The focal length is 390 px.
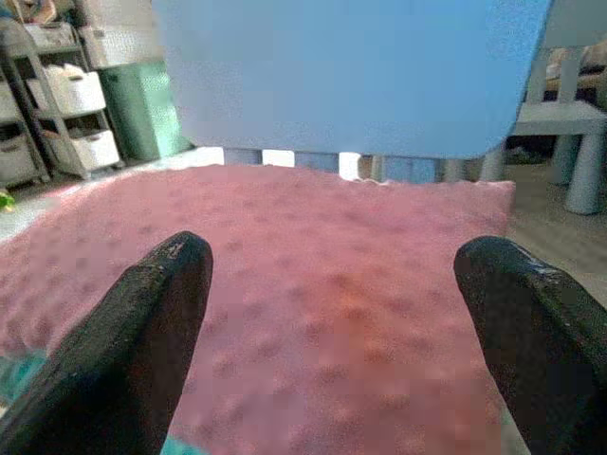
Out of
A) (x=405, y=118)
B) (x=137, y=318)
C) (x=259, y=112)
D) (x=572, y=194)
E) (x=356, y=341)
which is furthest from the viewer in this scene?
(x=572, y=194)

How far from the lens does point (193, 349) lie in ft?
0.297

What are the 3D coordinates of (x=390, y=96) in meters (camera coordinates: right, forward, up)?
(0.068, 0.317, 0.106)

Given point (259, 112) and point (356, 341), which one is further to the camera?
point (259, 112)

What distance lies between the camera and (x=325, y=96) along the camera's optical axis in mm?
344

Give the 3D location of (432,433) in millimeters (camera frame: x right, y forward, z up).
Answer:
(41, 130, -69)

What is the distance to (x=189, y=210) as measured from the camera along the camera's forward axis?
22.5cm

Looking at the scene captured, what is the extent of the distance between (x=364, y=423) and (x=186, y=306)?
83 mm

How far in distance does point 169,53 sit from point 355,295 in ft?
1.211

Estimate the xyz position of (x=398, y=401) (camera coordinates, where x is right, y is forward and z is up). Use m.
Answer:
(0.032, 0.135, -0.061)

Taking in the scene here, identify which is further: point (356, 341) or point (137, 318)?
point (356, 341)

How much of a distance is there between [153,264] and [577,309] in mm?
78

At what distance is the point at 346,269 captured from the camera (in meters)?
0.172

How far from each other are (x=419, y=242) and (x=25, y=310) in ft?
0.686

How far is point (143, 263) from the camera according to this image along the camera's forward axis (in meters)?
0.080

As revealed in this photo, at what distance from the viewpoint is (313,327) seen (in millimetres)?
151

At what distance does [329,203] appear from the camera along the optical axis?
0.229 m

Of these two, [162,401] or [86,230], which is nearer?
[162,401]

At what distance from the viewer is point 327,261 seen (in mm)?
176

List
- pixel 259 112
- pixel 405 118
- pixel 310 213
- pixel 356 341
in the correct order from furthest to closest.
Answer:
pixel 259 112 → pixel 405 118 → pixel 310 213 → pixel 356 341

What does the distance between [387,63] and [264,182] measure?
0.475 ft

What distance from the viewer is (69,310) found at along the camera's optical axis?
18.9 cm

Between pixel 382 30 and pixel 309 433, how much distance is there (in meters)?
0.287
